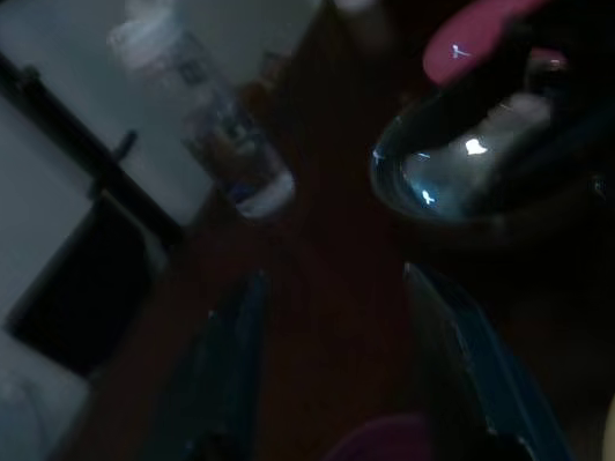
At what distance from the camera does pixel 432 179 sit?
1.056 feet

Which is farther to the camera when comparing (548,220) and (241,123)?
(241,123)

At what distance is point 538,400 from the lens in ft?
0.235

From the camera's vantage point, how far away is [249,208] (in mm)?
492

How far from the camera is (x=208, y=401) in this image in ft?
0.221

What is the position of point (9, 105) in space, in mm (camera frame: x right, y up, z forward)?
(-646, 271, 1010)

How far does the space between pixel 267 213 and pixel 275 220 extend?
12mm

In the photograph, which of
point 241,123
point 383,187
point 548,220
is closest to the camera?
point 548,220

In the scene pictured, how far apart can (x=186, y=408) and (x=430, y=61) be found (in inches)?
20.55

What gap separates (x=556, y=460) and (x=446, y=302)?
29 mm

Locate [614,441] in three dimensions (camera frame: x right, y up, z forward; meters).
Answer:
(0.130, -0.090, 0.205)

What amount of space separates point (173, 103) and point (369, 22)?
0.422 m

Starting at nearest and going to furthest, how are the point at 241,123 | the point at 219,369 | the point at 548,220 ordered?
the point at 219,369, the point at 548,220, the point at 241,123

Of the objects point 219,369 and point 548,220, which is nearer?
point 219,369

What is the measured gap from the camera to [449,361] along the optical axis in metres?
0.077

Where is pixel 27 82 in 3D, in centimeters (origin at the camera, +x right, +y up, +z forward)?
(-58.3, 30.8, 96.8)

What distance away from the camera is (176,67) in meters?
0.401

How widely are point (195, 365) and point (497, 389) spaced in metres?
0.045

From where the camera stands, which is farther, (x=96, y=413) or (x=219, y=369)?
(x=96, y=413)

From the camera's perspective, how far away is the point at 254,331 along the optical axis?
0.282 feet

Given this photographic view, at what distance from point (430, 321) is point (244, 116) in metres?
0.396

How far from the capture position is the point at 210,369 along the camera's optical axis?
0.238 ft

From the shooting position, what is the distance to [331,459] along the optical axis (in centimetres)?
24.7
